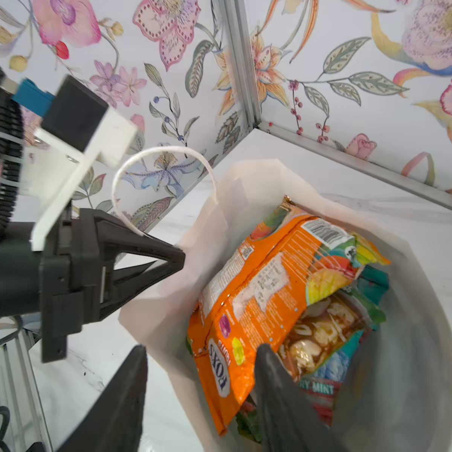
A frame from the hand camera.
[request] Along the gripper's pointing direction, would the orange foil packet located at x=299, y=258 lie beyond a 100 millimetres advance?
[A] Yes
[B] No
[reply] [B] No
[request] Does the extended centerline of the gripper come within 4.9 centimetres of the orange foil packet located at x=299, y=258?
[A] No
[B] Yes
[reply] [A] No
